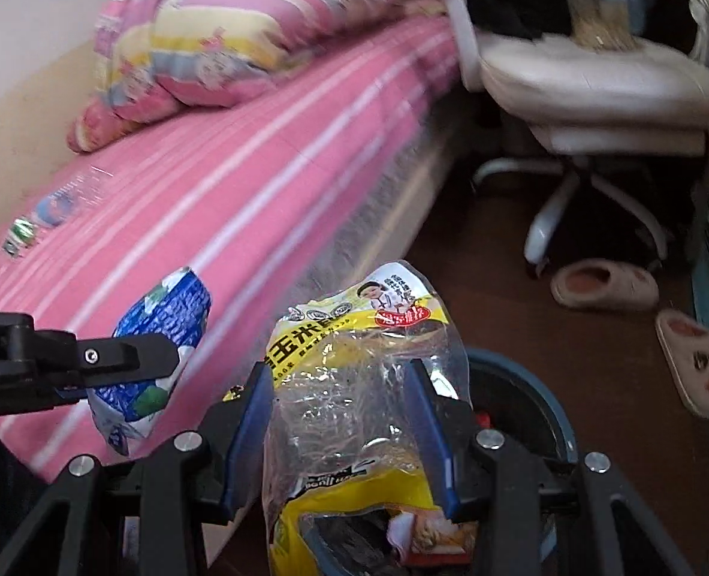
In this picture, how far from the camera is the point at (117, 304) (centimetres)?
32 cm
Could you work out the distance between the yellow bag at (355, 413) and the point at (377, 347) (centimetres)?
3 cm
nearer the camera? the yellow bag at (355, 413) or the point at (259, 43)
The yellow bag at (355, 413)
